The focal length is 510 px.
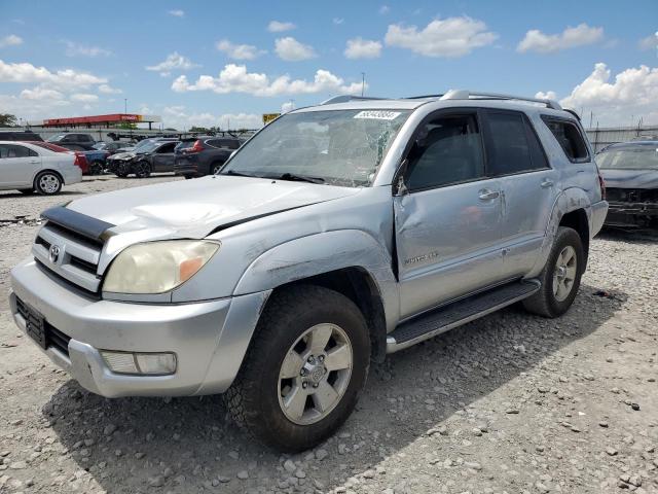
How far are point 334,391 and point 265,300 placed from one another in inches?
28.0

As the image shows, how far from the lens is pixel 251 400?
2.34m

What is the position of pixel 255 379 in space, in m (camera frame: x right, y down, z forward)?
(-0.33, 0.59, 2.31)

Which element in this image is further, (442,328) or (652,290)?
(652,290)

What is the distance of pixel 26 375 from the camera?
3.39 metres

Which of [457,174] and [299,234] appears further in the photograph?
[457,174]

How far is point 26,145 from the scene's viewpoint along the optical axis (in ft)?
44.0

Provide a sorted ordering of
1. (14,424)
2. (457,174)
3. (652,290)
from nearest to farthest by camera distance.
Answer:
(14,424) < (457,174) < (652,290)

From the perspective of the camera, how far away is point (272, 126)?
4105 mm

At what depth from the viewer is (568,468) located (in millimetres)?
2566

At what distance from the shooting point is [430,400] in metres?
3.18

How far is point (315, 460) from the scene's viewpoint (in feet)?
8.52

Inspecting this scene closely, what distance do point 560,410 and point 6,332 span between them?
4.06 m

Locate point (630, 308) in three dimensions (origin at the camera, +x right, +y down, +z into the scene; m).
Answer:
(2.93, 0.59, 5.00)

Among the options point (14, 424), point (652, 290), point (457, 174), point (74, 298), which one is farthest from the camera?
point (652, 290)

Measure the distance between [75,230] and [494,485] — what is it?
236cm

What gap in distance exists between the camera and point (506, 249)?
372cm

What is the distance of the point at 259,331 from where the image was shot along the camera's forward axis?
2357mm

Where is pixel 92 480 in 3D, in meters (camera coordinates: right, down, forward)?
(-1.11, 1.09, 2.42)

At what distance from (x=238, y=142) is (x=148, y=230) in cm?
1620

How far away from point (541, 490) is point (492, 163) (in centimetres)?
219

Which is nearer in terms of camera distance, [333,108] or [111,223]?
[111,223]

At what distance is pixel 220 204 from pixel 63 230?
0.87m
